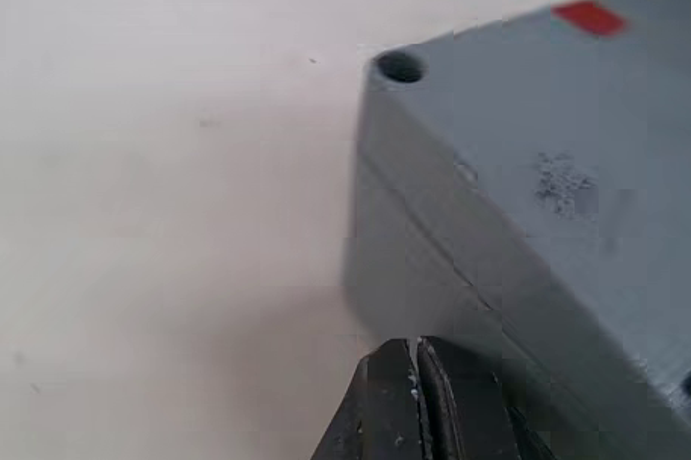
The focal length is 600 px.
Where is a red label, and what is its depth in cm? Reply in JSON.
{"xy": [584, 14], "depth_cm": 10.1}
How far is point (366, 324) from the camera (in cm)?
12.0
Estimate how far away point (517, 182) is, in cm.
7.7
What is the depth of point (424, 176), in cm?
8.4
